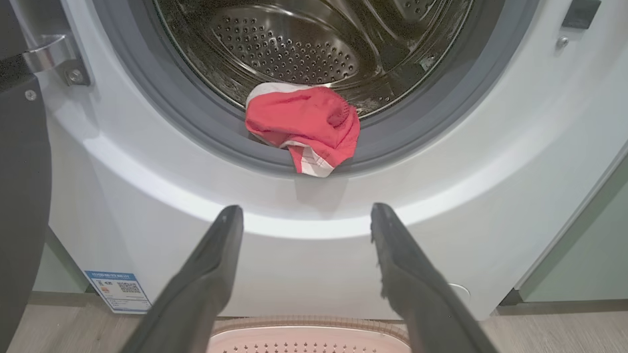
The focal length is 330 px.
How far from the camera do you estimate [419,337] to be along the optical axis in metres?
0.072

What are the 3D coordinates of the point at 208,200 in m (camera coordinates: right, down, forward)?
(-0.120, 0.028, 0.374)

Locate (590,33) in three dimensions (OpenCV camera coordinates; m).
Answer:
(0.221, -0.114, 0.252)

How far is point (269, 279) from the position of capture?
0.449 m

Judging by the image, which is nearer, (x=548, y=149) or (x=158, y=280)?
(x=548, y=149)

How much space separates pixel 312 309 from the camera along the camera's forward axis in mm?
504

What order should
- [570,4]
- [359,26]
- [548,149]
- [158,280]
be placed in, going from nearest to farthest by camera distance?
[570,4] → [548,149] → [158,280] → [359,26]

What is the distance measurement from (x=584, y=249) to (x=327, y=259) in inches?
13.22

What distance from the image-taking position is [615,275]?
46.5cm

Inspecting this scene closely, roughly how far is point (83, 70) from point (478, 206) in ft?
1.311

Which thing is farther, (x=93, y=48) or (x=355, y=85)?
(x=355, y=85)

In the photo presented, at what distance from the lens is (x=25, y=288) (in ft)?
0.872

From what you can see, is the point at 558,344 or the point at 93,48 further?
the point at 558,344

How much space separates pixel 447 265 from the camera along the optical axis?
1.409 feet

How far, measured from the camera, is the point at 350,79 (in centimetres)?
65.2

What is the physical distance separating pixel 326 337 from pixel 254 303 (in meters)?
0.131

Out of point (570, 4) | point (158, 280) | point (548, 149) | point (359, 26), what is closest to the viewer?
point (570, 4)

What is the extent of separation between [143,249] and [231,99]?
0.715ft

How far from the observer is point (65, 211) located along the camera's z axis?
369 millimetres

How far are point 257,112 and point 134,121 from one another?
115 millimetres

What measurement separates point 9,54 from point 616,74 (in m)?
0.456

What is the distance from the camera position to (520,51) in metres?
0.266

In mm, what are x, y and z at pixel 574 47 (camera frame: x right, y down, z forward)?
(213, -105, 260)
